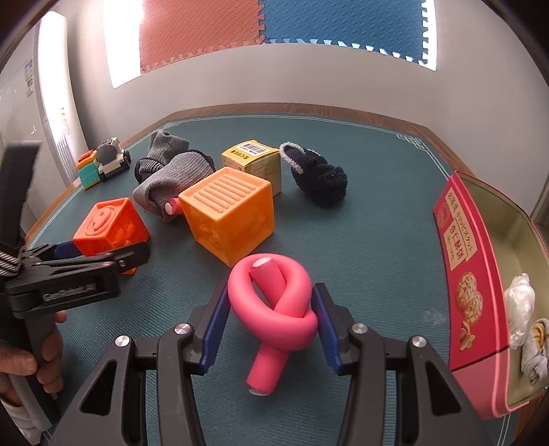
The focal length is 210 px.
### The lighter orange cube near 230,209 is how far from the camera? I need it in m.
~0.137 m

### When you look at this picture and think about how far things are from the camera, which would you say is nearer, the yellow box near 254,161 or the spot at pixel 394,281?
the spot at pixel 394,281

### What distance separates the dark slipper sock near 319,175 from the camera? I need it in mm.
~192 mm

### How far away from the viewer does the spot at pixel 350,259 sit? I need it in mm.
~167 mm

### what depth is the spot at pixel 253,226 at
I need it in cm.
~16.4 cm

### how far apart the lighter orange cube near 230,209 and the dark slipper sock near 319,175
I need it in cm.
~10.0 cm

